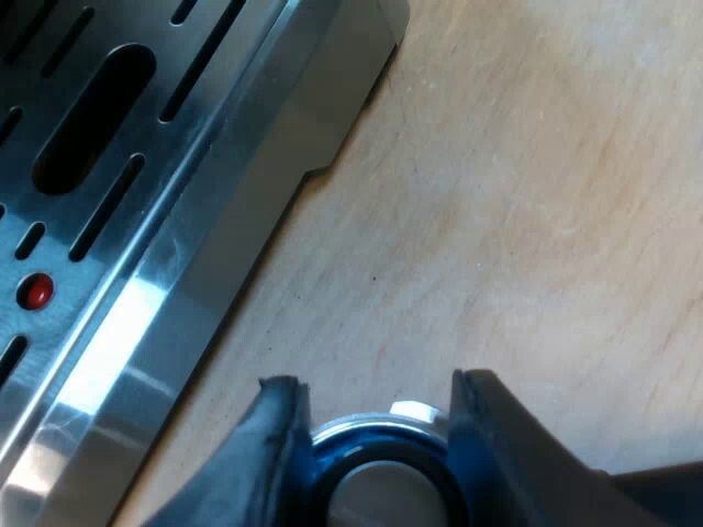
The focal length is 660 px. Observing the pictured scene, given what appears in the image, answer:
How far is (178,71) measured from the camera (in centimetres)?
20.6

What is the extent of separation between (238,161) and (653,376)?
145 millimetres

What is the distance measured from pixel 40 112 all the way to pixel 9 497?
0.115m

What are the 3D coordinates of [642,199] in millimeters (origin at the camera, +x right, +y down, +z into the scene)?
(98, -28, 234)

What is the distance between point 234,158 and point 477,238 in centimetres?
9.0

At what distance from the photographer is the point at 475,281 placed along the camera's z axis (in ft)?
0.759

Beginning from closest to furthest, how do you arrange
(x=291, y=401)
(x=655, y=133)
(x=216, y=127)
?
(x=291, y=401) → (x=216, y=127) → (x=655, y=133)

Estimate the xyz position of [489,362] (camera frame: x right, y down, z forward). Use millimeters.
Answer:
(43, 27, 221)

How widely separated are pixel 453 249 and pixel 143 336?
0.110 metres

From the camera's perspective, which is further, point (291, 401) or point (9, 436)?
point (9, 436)

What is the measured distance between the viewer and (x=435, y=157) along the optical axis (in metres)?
0.250

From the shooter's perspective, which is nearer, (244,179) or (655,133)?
(244,179)

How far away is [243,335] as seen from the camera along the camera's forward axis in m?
0.235

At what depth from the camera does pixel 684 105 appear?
0.802 ft

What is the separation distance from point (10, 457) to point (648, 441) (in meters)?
0.181

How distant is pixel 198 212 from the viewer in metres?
0.193

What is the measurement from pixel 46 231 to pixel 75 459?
0.215ft

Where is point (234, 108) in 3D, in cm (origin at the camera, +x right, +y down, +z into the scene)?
(-3.8, -5.1, 19.9)

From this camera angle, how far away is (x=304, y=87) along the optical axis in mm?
211

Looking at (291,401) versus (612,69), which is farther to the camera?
(612,69)

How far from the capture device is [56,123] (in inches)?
8.13

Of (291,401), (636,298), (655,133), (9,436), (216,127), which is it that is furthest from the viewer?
(655,133)

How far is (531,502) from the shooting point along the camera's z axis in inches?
3.05
